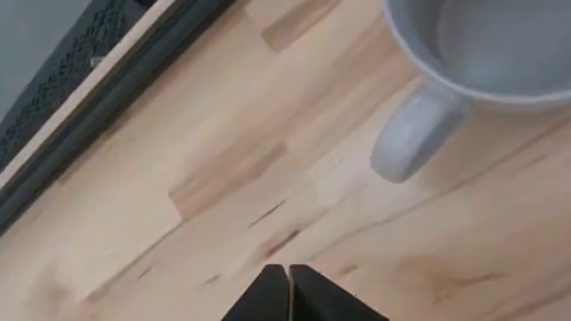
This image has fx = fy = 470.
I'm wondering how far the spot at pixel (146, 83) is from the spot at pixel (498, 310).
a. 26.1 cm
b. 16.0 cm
a. 26.1 cm
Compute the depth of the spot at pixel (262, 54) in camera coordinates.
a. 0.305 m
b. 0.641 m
a. 0.305 m
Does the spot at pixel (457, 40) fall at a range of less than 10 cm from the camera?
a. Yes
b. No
b. No
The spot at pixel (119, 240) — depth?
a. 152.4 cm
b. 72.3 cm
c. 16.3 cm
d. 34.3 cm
d. 34.3 cm
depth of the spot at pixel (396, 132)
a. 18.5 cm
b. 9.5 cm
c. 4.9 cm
a. 18.5 cm
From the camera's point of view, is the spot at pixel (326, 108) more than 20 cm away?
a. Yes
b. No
a. Yes
